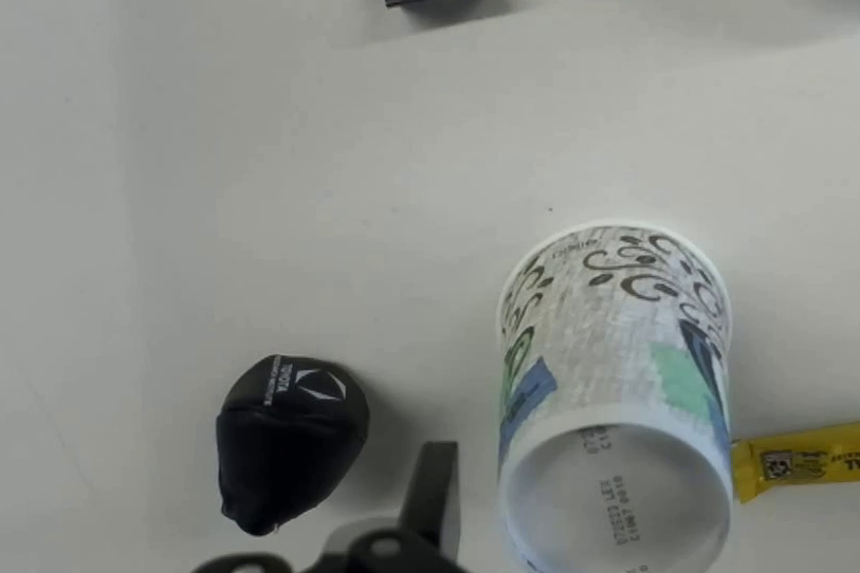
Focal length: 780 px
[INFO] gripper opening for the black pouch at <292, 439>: 2.0 in
